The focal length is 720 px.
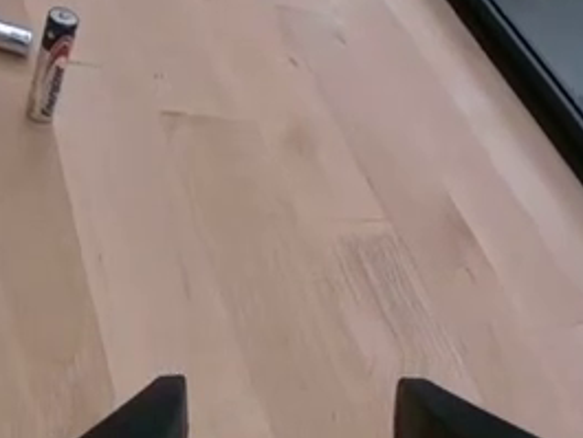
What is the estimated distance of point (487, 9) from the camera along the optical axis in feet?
1.505

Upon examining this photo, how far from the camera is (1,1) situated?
0.929ft

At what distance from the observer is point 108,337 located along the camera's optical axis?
0.201 meters

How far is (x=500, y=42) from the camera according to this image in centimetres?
44.7

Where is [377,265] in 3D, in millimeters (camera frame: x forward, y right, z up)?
(277, 32, -18)

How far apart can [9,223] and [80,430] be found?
0.233 ft

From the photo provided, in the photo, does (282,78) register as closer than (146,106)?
No

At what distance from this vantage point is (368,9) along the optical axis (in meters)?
0.424

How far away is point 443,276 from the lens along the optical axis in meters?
0.290

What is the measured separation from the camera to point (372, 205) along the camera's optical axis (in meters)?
0.301

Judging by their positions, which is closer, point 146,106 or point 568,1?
point 146,106

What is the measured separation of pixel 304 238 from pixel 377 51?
6.42 inches

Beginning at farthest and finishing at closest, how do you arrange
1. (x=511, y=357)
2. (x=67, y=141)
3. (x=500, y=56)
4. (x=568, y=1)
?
(x=568, y=1), (x=500, y=56), (x=511, y=357), (x=67, y=141)

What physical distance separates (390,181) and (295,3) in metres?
0.128

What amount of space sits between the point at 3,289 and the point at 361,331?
0.121 metres

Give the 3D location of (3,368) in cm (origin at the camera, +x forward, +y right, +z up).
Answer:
(18.0, -7.7, -4.0)

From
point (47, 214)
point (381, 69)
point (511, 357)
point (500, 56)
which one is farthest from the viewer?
point (500, 56)

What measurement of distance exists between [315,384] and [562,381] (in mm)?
112

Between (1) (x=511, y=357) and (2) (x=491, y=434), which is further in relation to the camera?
(1) (x=511, y=357)

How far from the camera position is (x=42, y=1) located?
0.294m

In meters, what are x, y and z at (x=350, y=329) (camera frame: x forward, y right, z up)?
(0.248, 0.020, -0.038)

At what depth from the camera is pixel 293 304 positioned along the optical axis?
243mm

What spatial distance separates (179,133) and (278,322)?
89 mm
